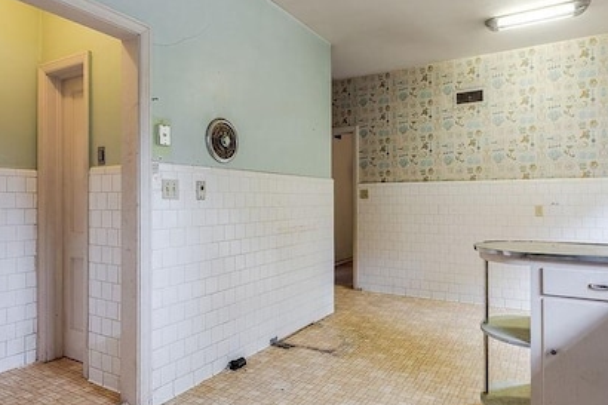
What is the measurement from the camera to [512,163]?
14.4 feet

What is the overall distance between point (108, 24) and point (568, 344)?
8.88 feet

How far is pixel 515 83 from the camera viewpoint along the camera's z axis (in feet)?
14.4

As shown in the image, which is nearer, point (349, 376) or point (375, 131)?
point (349, 376)

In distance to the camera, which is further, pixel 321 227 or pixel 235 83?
pixel 321 227

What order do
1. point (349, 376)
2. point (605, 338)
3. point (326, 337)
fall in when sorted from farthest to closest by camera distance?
point (326, 337)
point (349, 376)
point (605, 338)

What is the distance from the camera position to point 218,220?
9.30 feet

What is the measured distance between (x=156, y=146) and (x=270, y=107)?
124 cm

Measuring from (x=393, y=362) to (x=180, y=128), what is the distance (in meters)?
2.17

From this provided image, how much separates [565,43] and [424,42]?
1.44 meters

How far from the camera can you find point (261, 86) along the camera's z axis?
129 inches

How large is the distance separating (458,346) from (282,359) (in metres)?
1.41

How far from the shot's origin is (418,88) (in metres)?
4.92

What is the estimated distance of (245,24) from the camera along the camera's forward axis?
3119mm

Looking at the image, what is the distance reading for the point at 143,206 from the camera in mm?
2296

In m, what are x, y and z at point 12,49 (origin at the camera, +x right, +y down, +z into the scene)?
(-1.98, -1.04, 2.91)

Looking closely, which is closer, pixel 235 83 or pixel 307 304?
pixel 235 83

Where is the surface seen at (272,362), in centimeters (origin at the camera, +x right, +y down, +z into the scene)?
(-23, 116, 299)

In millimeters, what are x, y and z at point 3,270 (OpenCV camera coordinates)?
(-2023, 463, 2857)

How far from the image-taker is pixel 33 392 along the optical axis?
2562mm

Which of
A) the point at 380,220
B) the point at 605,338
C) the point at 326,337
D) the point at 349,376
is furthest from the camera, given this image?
the point at 380,220

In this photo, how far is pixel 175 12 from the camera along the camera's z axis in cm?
254

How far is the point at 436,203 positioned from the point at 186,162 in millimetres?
3216
